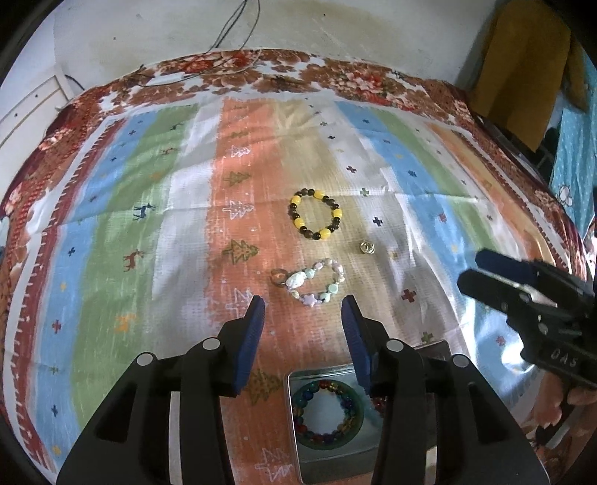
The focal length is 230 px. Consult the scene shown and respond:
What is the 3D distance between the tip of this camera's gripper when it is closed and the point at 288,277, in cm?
12.5

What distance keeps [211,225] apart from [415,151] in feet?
1.603

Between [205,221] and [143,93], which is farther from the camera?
[143,93]

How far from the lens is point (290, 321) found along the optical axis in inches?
8.84

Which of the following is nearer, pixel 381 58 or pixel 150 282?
pixel 150 282

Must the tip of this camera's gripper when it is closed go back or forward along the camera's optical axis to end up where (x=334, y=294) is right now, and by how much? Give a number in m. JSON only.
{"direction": "forward", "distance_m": 0.118}

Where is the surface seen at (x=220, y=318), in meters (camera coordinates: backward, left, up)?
(-0.211, 0.082, -0.072)

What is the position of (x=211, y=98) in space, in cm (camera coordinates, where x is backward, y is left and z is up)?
(-49.8, 25.0, 40.7)

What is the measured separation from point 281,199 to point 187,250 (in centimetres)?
14.6

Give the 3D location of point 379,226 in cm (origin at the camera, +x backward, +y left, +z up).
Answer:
(-31.7, -11.1, 2.9)

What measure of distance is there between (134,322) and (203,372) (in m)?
0.198

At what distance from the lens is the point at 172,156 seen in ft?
1.141

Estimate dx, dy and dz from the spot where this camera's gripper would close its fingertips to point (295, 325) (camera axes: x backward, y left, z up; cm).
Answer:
(-9.2, 0.7, -4.5)

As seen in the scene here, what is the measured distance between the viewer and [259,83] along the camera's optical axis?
586 millimetres

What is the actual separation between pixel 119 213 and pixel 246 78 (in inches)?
24.11

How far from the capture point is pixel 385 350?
7.3cm

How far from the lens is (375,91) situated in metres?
0.690

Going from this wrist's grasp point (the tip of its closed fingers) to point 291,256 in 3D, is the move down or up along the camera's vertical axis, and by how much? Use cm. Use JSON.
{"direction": "up", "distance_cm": 2.3}

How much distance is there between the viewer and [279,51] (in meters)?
0.664

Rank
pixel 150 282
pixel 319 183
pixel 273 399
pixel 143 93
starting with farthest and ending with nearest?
pixel 143 93 → pixel 319 183 → pixel 150 282 → pixel 273 399

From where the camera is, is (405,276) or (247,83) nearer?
(405,276)

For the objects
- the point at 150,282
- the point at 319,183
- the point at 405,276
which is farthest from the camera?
the point at 319,183

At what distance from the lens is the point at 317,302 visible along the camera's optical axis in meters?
0.238

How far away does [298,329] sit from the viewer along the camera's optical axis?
220 mm

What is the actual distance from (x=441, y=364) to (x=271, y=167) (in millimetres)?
354

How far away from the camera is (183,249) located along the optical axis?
0.250 meters

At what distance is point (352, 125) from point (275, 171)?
0.901 ft
